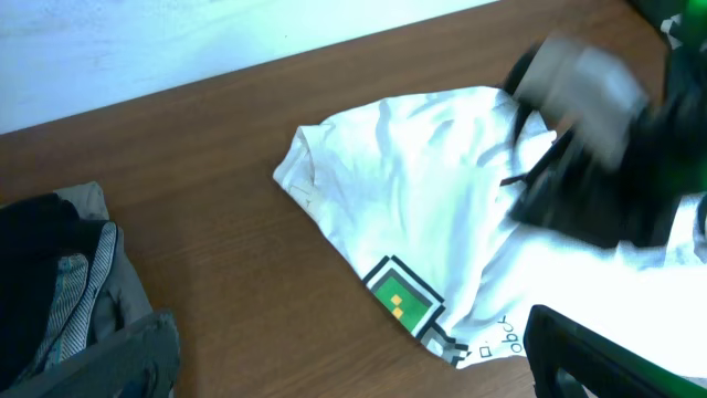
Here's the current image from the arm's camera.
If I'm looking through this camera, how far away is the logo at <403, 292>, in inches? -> ~14.9 in.
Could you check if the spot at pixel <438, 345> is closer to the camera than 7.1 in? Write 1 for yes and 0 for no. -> 0
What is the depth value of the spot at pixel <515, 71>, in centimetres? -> ~21.1 cm.
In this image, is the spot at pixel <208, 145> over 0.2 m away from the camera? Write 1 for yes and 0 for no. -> 1
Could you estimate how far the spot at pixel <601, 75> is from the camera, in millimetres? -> ~205 mm.
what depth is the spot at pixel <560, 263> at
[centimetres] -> ~40.4 cm.
